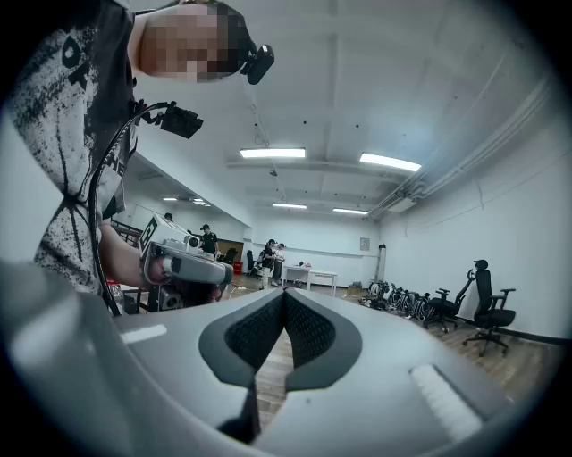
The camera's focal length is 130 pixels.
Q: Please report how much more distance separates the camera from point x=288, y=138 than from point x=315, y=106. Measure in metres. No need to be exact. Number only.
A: 0.8
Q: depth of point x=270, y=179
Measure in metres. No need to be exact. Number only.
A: 4.3
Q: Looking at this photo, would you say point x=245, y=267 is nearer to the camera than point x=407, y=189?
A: nope
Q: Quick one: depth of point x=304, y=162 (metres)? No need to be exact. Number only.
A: 3.3
